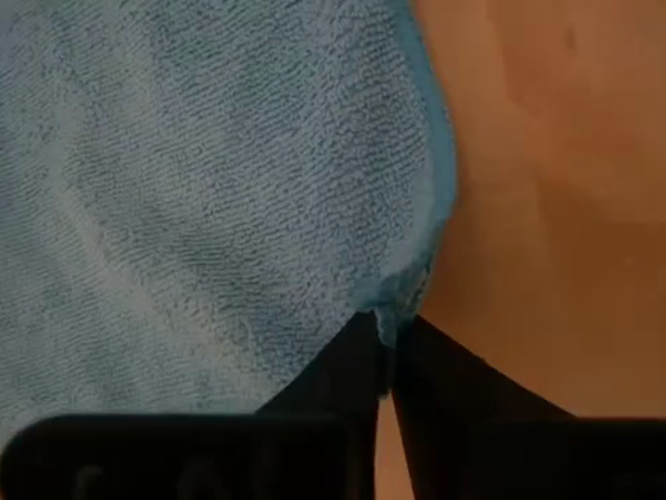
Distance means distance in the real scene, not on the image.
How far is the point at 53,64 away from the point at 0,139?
1.51 inches

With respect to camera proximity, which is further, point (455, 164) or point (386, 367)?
point (455, 164)

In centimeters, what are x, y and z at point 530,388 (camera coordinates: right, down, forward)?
(5.2, 3.6, 11.5)

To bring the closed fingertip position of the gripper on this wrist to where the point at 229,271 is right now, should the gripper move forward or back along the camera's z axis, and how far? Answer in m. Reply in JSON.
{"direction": "forward", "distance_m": 0.032}

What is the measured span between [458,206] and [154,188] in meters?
0.098

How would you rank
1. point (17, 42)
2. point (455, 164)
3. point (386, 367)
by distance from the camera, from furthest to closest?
point (17, 42) → point (455, 164) → point (386, 367)

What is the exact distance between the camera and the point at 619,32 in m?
0.104

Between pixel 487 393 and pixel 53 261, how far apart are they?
0.541 ft

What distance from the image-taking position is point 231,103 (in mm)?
139

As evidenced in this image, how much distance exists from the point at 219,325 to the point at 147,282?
3.1 centimetres

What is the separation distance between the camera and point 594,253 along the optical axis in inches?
4.25

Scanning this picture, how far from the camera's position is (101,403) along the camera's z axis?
163mm

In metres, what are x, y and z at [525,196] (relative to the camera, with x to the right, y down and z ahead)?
(0.050, -0.014, 0.114)

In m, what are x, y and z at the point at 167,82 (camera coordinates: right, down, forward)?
(-0.053, -0.053, 0.146)

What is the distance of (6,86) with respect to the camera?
173 mm

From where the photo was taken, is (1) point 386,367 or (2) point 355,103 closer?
(1) point 386,367

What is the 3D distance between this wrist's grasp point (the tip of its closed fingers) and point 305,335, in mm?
32

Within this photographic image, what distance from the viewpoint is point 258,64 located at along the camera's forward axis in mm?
134

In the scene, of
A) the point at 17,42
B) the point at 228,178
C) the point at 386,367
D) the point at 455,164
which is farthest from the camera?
the point at 17,42

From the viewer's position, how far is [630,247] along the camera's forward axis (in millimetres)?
105

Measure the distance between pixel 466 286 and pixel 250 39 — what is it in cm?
9.5

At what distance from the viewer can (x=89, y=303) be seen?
0.164 metres

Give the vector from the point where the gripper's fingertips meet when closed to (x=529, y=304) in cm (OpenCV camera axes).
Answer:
(3.7, -0.6, 0.5)

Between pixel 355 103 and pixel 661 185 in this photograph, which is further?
pixel 355 103

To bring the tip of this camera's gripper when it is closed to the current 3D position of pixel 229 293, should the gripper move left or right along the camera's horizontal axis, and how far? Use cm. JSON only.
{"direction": "left", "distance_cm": 4.6}

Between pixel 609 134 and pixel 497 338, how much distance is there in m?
0.058

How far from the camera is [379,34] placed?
12.1 centimetres
